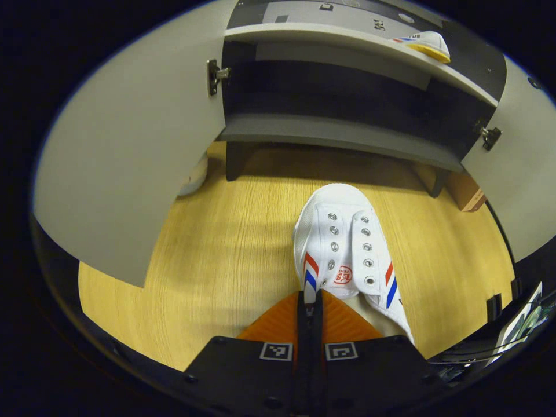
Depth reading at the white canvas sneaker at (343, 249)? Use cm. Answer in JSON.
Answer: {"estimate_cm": 14.9}
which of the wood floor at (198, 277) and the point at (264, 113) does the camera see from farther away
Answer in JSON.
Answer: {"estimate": "point at (264, 113)"}
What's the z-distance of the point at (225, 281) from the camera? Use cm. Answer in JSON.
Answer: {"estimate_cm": 23.2}
